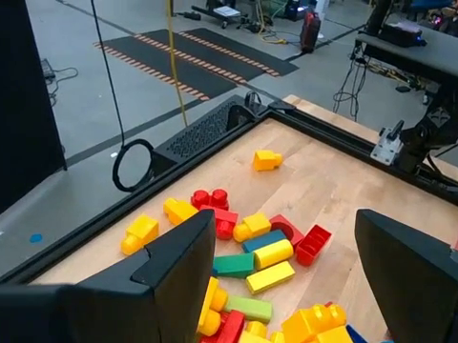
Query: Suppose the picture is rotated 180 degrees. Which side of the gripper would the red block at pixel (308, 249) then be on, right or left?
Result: Left.
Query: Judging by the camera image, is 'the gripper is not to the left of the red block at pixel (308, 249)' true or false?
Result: False.
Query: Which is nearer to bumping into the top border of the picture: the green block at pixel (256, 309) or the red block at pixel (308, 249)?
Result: The red block.
